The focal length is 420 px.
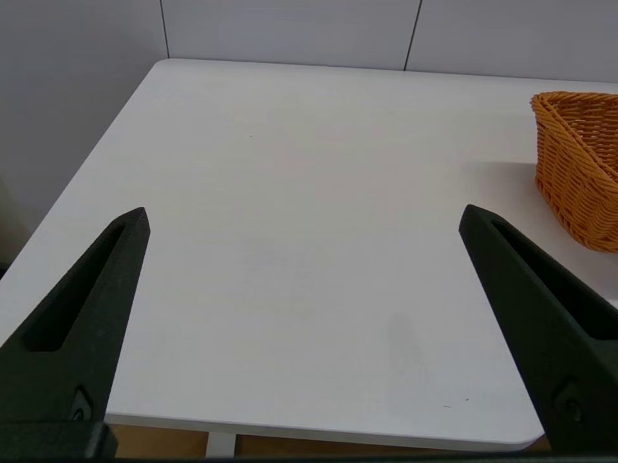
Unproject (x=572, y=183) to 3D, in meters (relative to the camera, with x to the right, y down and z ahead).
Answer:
(0.243, -0.044, 0.399)

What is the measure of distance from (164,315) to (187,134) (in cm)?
26.8

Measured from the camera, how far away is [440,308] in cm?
34.9

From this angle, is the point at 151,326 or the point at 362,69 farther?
the point at 362,69

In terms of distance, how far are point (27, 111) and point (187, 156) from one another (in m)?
0.484

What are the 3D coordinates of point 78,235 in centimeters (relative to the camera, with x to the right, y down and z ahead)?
(-21.2, 0.3, 36.6)

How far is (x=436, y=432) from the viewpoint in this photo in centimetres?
27.3

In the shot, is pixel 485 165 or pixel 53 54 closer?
pixel 485 165

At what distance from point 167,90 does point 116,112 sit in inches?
8.94

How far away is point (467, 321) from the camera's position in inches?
13.46

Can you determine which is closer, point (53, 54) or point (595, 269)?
point (595, 269)

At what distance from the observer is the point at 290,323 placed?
322 millimetres

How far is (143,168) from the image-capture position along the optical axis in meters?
0.448

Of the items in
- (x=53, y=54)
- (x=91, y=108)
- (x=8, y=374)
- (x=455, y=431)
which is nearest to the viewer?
(x=8, y=374)

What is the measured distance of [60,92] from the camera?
2.330ft

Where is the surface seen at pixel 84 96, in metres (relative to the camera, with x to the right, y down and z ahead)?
(-0.401, -0.242, 0.715)

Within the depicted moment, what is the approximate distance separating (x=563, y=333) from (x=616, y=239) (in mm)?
390

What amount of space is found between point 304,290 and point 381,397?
103mm

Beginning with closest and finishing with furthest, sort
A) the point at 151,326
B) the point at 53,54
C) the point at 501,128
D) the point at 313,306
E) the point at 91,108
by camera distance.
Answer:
the point at 151,326 < the point at 313,306 < the point at 501,128 < the point at 53,54 < the point at 91,108

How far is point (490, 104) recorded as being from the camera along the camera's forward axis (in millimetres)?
637

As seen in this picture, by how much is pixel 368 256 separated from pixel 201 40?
48.0 centimetres

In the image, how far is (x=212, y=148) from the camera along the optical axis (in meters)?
0.488

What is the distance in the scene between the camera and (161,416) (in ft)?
0.853
